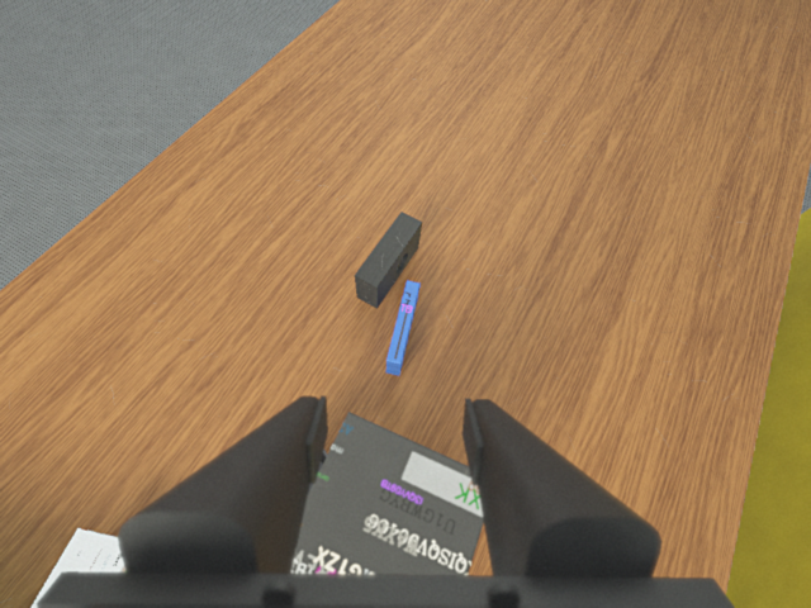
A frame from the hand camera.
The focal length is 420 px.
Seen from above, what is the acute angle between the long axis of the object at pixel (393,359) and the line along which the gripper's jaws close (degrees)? 78
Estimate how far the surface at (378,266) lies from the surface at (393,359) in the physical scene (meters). 0.07
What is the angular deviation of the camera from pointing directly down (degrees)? 26
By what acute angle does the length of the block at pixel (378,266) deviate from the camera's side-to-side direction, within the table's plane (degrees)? 60
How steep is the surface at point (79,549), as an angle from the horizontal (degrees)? 11
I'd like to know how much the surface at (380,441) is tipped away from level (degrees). 0
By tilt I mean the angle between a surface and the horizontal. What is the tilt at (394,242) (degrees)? 0
